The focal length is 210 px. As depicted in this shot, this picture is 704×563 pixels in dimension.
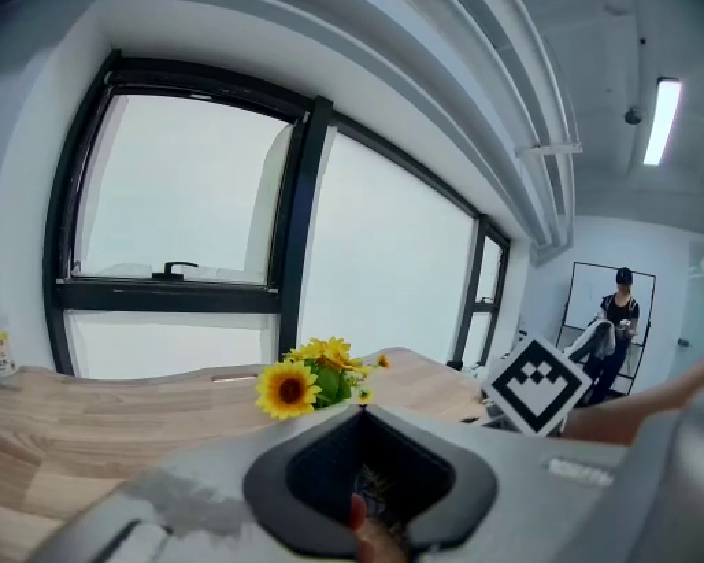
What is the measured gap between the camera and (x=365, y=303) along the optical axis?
1111 mm

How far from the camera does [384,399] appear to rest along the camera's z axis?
1.523ft

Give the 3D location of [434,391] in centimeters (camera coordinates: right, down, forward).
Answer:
(24.0, 31.5, 52.4)

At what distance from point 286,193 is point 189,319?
1.981 feet

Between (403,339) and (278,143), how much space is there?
1297mm

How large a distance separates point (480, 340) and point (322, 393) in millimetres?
2486

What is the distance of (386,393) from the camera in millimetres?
490

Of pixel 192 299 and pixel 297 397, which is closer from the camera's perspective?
pixel 297 397

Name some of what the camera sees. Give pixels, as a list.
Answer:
- person [618, 311]

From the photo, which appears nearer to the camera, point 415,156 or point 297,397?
point 297,397

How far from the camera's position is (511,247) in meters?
2.12

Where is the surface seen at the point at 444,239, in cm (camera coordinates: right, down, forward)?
(69.1, -32.6, 146.6)

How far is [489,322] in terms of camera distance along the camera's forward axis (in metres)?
2.23

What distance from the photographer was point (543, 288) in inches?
94.04

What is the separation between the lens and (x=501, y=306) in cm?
216.2

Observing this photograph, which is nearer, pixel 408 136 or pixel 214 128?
pixel 214 128

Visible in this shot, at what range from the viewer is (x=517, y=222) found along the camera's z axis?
1595mm

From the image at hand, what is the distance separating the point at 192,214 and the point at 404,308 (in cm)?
121.3
